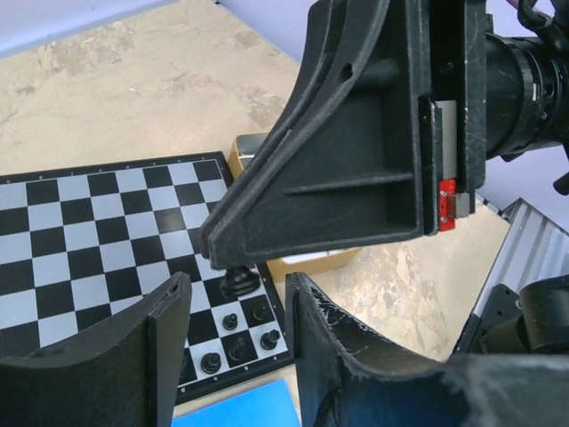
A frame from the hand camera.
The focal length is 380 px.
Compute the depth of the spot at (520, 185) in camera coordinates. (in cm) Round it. 65
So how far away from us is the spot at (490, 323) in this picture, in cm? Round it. 50
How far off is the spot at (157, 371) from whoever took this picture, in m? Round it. 0.10
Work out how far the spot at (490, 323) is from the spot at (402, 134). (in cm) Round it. 45
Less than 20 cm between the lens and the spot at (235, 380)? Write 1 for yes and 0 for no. 0
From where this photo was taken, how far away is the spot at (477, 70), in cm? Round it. 14
